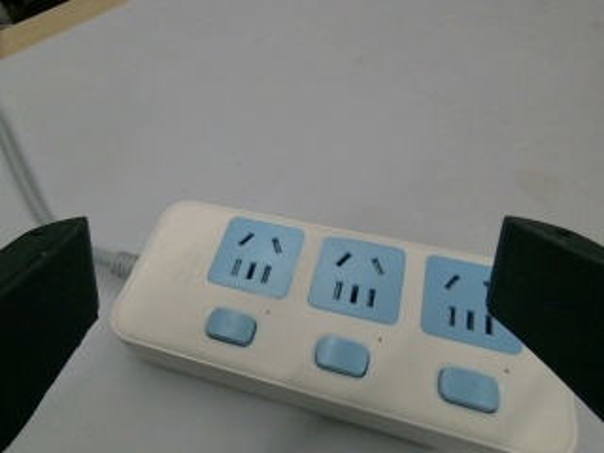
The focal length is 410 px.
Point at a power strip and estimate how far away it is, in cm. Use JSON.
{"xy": [329, 318], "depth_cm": 15.4}
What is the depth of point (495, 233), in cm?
20.3
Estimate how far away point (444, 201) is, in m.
0.22
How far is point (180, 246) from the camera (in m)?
0.18
